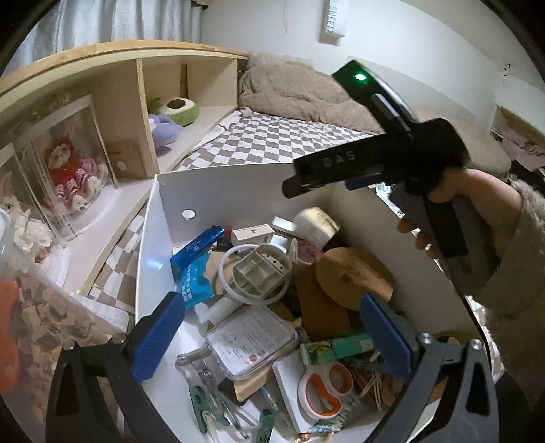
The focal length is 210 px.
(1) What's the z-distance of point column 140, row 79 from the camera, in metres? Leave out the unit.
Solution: 0.229
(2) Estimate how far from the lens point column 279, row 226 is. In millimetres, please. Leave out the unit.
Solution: 309
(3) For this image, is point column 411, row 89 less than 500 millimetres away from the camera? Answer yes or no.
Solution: no
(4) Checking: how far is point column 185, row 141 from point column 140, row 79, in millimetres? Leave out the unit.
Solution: 287
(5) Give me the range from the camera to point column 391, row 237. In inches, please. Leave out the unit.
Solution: 8.9
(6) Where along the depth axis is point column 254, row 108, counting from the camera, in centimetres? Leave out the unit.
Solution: 83.6
